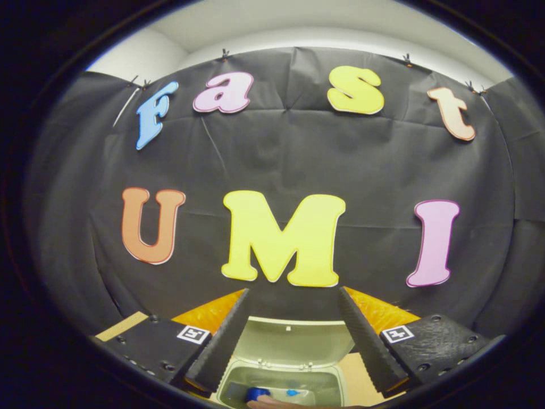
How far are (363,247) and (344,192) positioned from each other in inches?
7.11

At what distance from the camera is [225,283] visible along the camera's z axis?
50.4 cm

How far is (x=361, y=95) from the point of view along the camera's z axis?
0.441 metres

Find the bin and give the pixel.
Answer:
(283, 384)

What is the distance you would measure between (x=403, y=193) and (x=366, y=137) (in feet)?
0.709

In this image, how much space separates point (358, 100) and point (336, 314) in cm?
77.5

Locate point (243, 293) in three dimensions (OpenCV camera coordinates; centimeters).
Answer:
(-2.7, 8.4, 13.4)

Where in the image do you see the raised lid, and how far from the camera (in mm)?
(294, 341), 431 mm

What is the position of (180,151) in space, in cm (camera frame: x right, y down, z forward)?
(-32.5, -20.9, 54.8)

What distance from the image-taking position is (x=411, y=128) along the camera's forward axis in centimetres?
39.5

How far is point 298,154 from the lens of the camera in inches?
19.65

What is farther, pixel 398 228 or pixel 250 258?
pixel 250 258

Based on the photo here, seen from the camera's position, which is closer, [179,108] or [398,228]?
[398,228]

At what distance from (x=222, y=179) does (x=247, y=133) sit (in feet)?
0.598

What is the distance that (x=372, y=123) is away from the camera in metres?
0.441

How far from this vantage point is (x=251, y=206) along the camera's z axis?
51.2 cm

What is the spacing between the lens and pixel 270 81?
0.523m

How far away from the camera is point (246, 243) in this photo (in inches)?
19.86

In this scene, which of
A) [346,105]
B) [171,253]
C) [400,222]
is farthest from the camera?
[171,253]
